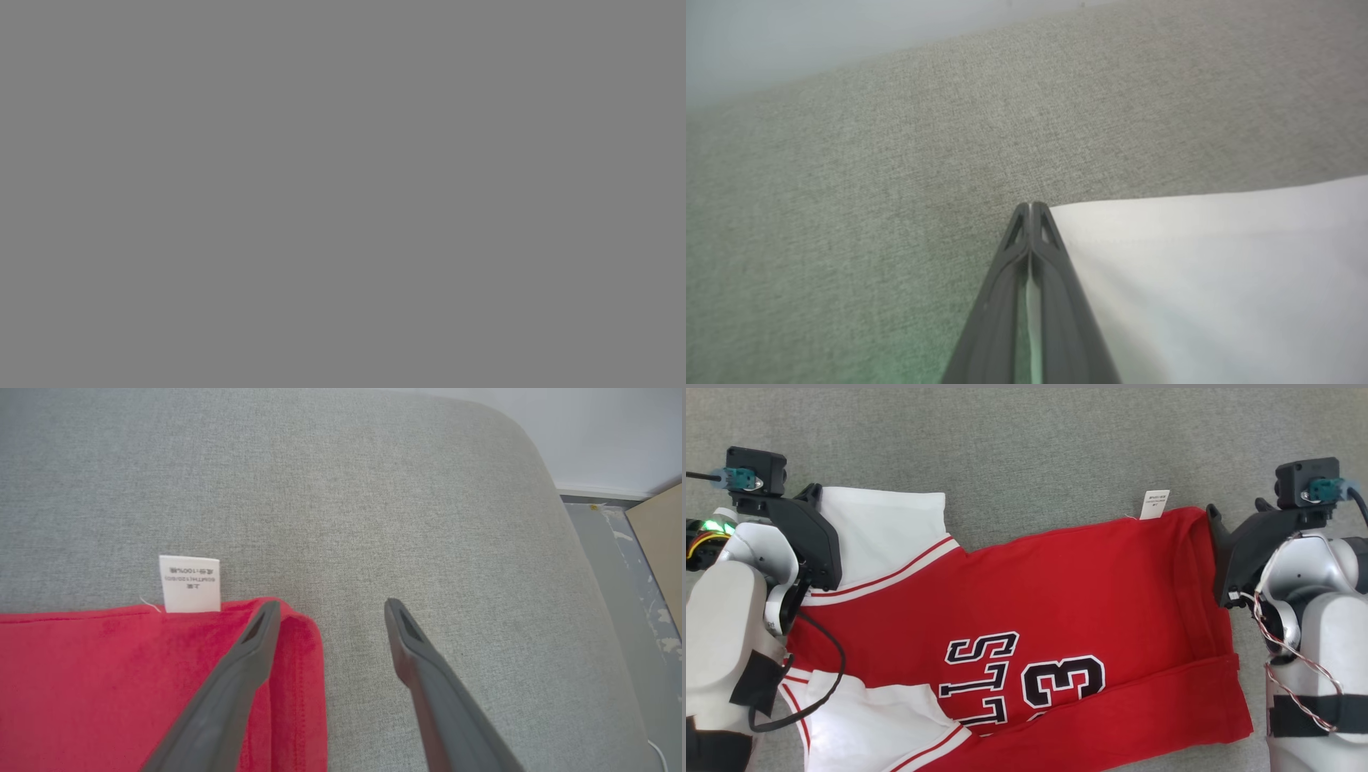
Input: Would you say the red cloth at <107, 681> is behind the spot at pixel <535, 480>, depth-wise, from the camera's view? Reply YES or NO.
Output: NO
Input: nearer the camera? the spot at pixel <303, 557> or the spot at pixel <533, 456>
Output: The spot at pixel <303, 557>
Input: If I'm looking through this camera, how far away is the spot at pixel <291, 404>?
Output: 8.6 inches
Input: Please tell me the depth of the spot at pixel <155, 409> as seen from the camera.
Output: 7.4 inches
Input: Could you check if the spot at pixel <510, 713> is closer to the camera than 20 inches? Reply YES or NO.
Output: YES
